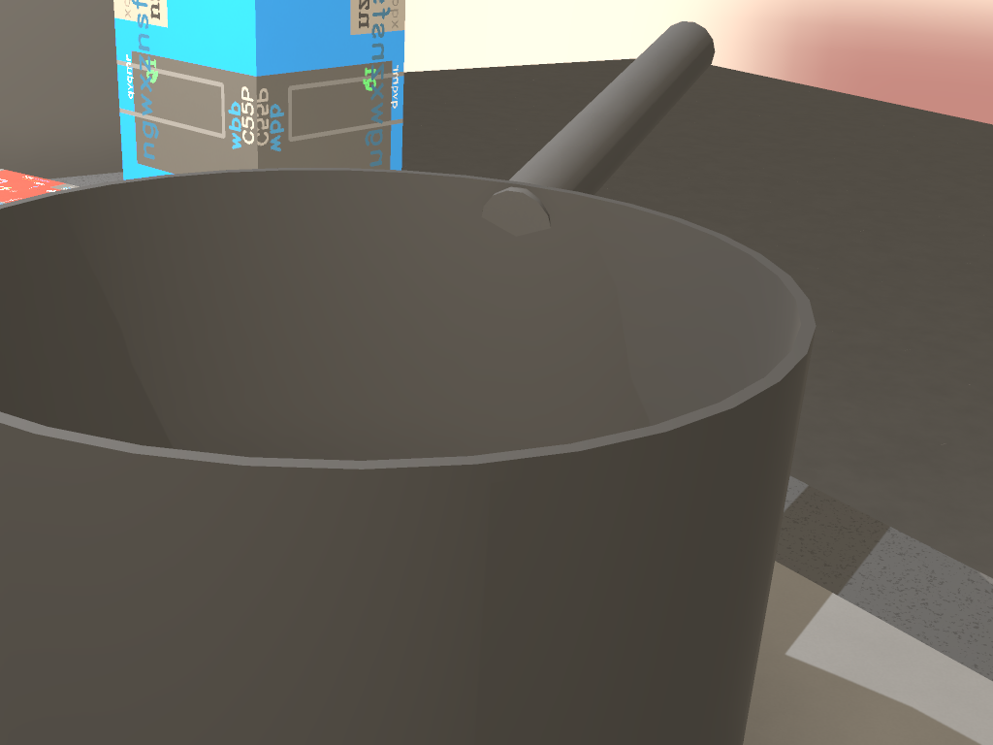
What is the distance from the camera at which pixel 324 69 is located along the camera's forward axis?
0.432m

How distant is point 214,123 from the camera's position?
1.409 ft

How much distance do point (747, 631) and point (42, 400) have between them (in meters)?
0.193

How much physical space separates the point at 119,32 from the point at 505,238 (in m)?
0.167

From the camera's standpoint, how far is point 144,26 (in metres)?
0.440

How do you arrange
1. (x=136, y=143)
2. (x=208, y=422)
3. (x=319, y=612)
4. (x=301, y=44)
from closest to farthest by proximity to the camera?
(x=319, y=612) < (x=208, y=422) < (x=301, y=44) < (x=136, y=143)

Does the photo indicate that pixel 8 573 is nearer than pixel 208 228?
Yes

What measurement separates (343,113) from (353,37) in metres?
0.025

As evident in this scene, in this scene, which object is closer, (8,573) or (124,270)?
(8,573)

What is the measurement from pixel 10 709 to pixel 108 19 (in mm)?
673

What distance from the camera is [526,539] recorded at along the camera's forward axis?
210mm

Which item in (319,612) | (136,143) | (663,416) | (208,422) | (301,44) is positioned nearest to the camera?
(319,612)

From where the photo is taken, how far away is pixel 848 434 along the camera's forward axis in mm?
2229

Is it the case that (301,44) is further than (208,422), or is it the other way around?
(301,44)

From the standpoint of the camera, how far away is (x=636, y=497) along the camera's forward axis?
0.715ft

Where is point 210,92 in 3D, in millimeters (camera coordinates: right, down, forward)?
(-92, -91, 427)

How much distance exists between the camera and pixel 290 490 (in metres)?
0.198

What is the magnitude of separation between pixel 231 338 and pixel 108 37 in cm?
51.2

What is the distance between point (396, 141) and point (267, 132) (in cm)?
6.1

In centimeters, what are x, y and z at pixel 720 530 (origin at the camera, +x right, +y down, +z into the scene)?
(4.1, 2.8, 23.8)

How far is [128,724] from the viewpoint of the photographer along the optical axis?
22.0 cm

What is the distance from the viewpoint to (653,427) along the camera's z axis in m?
0.217

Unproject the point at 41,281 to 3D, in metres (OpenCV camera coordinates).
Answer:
(-0.117, -0.023, 0.339)
